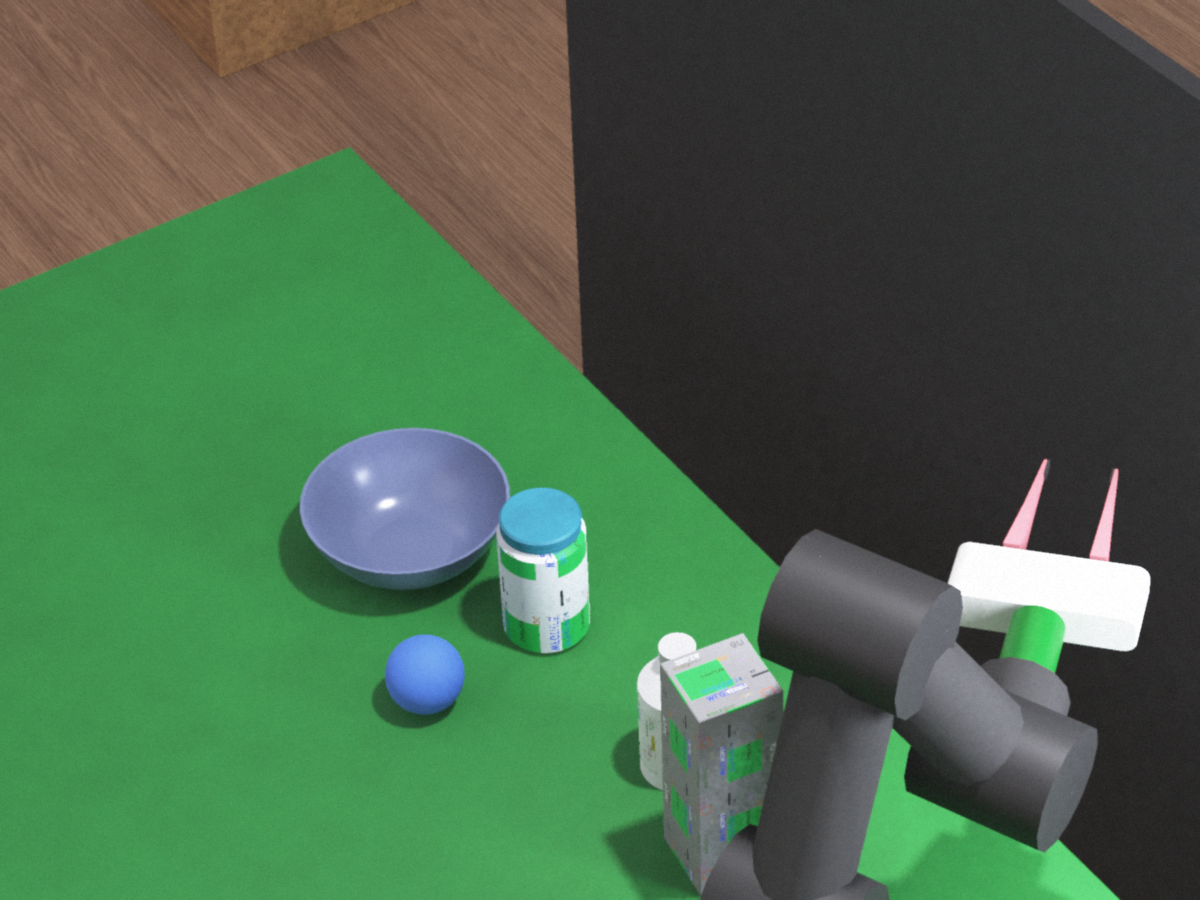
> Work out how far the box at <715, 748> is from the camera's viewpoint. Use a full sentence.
Looking through the camera, the box at <715, 748> is about 2.14m away.
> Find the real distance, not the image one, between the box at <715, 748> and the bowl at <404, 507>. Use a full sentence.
The 3D distance between the box at <715, 748> and the bowl at <404, 507> comes to 0.54m.
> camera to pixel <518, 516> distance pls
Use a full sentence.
The picture puts pixel <518, 516> at a depth of 2.38m.
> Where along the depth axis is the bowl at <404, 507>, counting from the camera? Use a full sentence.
The z-distance from the camera to the bowl at <404, 507> is 2.58m.
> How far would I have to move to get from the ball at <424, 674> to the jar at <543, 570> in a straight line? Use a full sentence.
Measured point to point, the ball at <424, 674> and the jar at <543, 570> are 0.13m apart.
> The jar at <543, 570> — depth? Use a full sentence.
Looking through the camera, the jar at <543, 570> is about 2.37m away.
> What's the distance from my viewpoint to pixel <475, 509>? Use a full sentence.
The camera's distance to pixel <475, 509> comes out to 2.55m.
